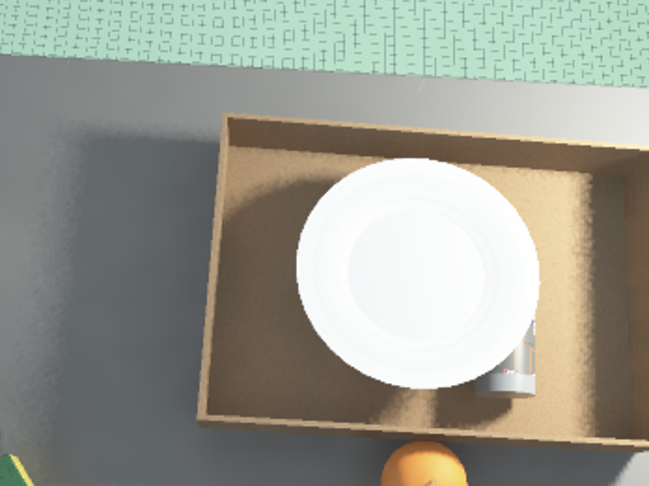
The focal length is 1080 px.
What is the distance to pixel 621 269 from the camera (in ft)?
3.229

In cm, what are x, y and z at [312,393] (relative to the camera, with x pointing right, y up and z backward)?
(-1.0, -13.0, -93.4)

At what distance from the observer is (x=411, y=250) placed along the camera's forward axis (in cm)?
91.5

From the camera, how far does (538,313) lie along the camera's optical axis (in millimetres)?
967

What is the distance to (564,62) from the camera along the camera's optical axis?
1.891m

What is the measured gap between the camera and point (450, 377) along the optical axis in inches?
34.05

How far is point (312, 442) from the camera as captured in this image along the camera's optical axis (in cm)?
92.6

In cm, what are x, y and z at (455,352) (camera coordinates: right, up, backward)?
(10.7, -8.9, -87.7)

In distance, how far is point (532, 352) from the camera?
0.914 metres

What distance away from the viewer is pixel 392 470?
0.876 m

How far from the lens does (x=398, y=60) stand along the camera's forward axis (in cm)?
186.7

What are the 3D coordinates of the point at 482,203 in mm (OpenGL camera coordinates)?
(136, 34, -926)
